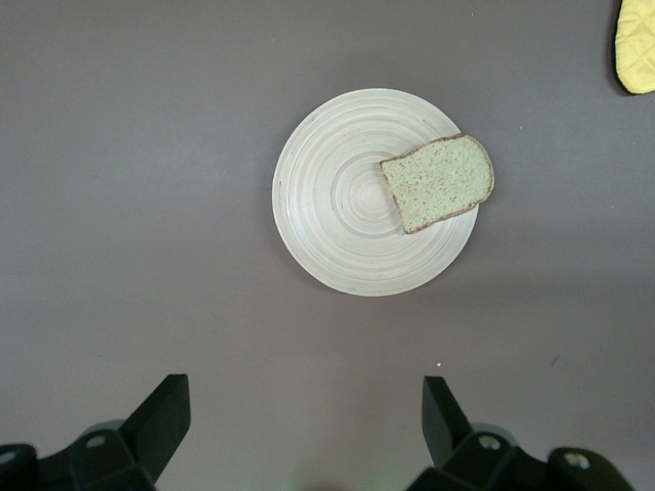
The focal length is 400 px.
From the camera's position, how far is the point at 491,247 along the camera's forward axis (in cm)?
62.7

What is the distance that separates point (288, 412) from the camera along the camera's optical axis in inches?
26.81

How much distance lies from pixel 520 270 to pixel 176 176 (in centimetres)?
56.7

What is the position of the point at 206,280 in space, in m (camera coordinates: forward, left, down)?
(0.652, 0.205, 0.051)

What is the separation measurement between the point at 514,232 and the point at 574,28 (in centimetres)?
30.7

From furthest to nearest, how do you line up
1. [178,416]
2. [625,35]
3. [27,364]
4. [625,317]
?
[27,364] → [625,317] → [625,35] → [178,416]

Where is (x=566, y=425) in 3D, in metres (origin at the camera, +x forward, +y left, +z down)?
(0.663, -0.398, 0.296)

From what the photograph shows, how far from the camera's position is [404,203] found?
587mm

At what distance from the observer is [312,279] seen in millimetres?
648

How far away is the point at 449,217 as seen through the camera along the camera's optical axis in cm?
57.2

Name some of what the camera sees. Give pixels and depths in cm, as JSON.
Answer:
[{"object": "plate", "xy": [337, 204], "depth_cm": 61.4}]

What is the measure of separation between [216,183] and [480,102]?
0.425 metres

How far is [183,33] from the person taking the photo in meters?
0.596

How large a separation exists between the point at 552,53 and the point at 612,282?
365 millimetres

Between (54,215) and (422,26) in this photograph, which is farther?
(54,215)

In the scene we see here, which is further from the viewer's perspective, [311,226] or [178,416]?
[311,226]

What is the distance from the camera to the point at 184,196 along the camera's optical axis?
2.079 feet

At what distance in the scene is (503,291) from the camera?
0.635 meters
